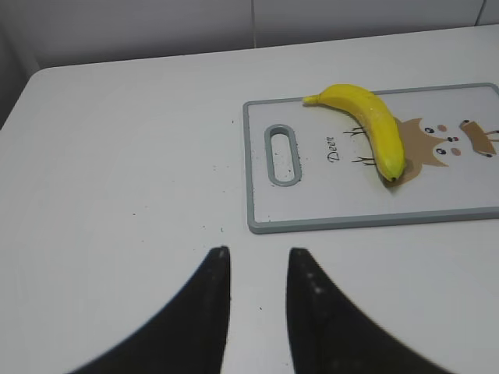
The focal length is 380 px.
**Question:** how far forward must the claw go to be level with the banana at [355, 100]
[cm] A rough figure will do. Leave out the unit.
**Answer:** 40

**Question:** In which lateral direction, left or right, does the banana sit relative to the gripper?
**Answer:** right

